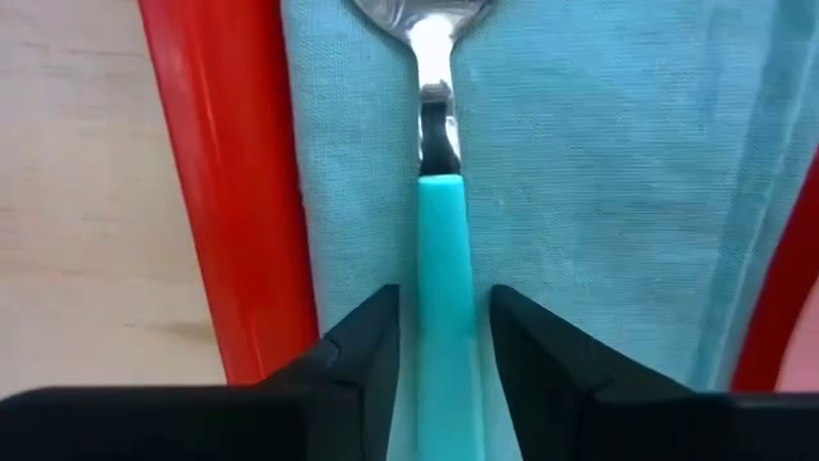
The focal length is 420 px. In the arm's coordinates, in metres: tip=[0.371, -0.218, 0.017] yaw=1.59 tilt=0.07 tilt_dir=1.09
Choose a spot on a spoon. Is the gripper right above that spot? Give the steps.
Spoon: at (428, 23)
Where the gripper would land: (450, 307)
Error right in the picture ≈ -0.006 m
Error up in the picture ≈ 0.067 m
Picture right, in the arm's axes = (cos(yaw), sin(yaw)) = (cos(1.59), sin(1.59)) = (-0.019, 1.000)
Picture up, in the arm's axes = (-sin(yaw), cos(yaw)) = (-1.000, -0.019)
Move = error right * picture right + error up * picture up = -0.006 * (-0.019, 1.000) + 0.067 * (-1.000, -0.019) = (-0.067, -0.007) m
Target = tip + move = (0.371, -0.218) + (-0.067, -0.007) = (0.304, -0.225) m
Length of the move = sqrt((-0.067)^2 + (-0.007)^2) = 0.067 m
Lined up (within 0.02 m)? 0.067 >= 0.02, so no
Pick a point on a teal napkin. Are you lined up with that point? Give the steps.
Teal napkin: at (637, 101)
Where the gripper would land: (450, 307)
Error right in the picture ≈ 0.042 m
Error up in the picture ≈ 0.051 m
Picture right, in the arm's axes = (cos(yaw), sin(yaw)) = (cos(1.59), sin(1.59)) = (-0.019, 1.000)
Picture up, in the arm's axes = (-sin(yaw), cos(yaw)) = (-1.000, -0.019)
Move = error right * picture right + error up * picture up = 0.042 * (-0.019, 1.000) + 0.051 * (-1.000, -0.019) = (-0.052, 0.041) m
Target = tip + move = (0.371, -0.218) + (-0.052, 0.041) = (0.319, -0.177) m
Length of the move = sqrt((-0.052)^2 + 0.041^2) = 0.066 m
Lined up (within 0.02 m)? 0.066 >= 0.02, so no
